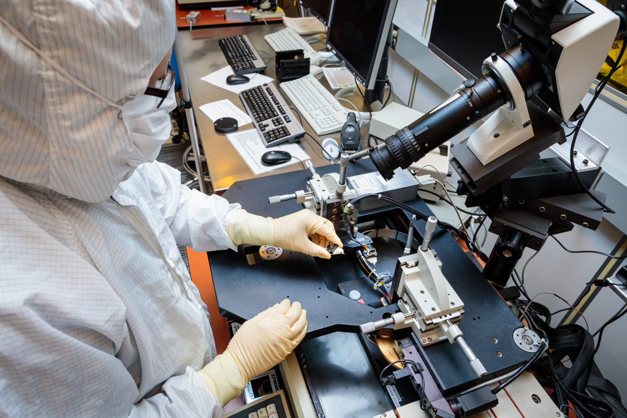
**Compare the depth of the black metal platform and the spot at pixel column 625, row 92; which is closer to the camera?**
The black metal platform is closer to the camera.

**Is it the white face mask or the yellow latex glove @ column 284, row 232 that's closer to the camera?**
The white face mask is nearer the lens.

**The wire bundle @ column 422, row 217 vs the spot at pixel column 563, row 195: how much deeper into the scene is the first? Roughly is fine.**
The wire bundle @ column 422, row 217 sits 14 cm further back.

**distance the yellow latex glove @ column 284, row 232 and the white face mask @ column 148, row 123
Roughly is fine.**
Roughly 37 cm in a straight line.

**Tell me if the spot at pixel column 262, row 200 is nearer to the camera than 200 cm.**
yes

**How far away does the spot at pixel column 288, row 232 sit from the point where this was shot? Roughly is fine.**
88 cm from the camera.

